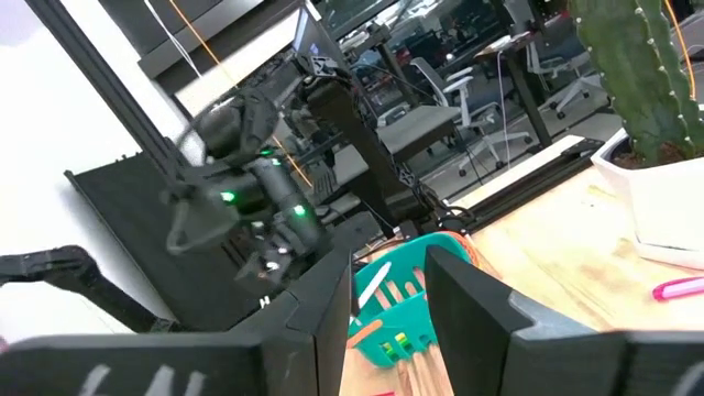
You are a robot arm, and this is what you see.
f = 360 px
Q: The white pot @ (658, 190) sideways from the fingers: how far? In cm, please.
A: right 30.6
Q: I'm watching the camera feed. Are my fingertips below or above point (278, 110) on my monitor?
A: below
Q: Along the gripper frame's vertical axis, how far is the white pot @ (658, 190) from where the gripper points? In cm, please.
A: down 6.9
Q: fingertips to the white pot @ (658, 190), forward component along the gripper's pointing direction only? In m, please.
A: 0.258
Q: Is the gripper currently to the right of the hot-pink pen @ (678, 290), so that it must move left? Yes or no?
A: no
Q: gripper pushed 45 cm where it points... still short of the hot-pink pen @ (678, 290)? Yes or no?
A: no
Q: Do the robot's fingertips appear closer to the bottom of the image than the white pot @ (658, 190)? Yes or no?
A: yes
